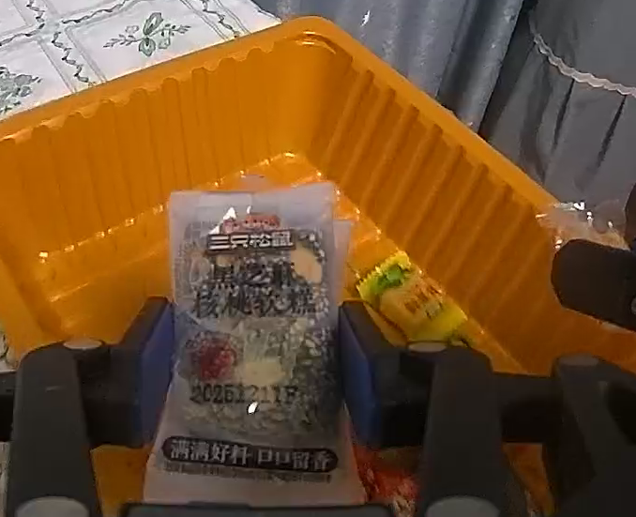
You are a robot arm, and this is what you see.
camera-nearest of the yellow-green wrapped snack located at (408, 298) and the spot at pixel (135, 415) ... spot at pixel (135, 415)
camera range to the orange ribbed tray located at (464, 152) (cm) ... 30.6
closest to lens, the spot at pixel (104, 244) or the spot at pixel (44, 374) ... spot at pixel (44, 374)
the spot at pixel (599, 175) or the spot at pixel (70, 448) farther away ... spot at pixel (599, 175)
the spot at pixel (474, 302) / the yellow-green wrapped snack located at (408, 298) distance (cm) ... 3.4
